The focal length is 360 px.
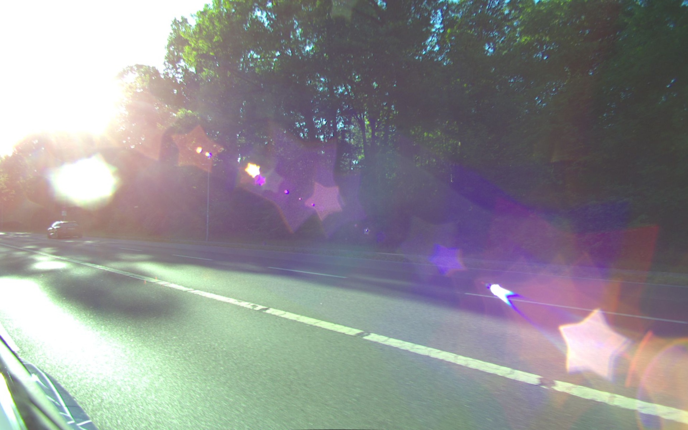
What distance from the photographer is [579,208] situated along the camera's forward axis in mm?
12962

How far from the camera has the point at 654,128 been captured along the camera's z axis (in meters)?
12.2

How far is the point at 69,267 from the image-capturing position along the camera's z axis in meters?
11.5

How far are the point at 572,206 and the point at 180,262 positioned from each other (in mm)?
15058

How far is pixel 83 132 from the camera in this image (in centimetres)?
5324

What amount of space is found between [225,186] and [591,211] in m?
26.5

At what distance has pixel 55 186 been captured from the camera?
6064cm

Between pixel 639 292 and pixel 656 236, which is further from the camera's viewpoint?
pixel 656 236

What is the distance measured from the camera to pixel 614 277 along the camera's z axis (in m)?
7.88

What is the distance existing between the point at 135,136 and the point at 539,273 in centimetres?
3591

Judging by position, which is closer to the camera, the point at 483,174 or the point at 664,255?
the point at 664,255

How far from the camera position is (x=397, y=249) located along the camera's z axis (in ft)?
56.8

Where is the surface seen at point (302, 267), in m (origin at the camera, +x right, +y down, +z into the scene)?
(-1.05, 1.54, 10.46)

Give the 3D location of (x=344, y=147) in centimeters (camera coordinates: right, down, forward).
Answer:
(37, -415, 2297)

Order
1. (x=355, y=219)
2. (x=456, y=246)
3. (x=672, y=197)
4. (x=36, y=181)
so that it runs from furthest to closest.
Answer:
1. (x=36, y=181)
2. (x=355, y=219)
3. (x=456, y=246)
4. (x=672, y=197)

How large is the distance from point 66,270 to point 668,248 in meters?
19.0

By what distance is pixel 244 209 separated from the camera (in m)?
29.7

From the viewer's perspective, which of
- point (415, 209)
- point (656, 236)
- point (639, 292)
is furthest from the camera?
point (415, 209)

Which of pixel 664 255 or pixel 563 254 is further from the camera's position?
pixel 563 254

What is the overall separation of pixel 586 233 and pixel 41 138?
3179 inches

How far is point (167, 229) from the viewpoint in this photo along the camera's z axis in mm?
34709

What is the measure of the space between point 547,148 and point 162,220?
33.0 metres

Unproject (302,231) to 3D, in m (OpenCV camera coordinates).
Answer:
(-2.43, 1.16, 24.07)
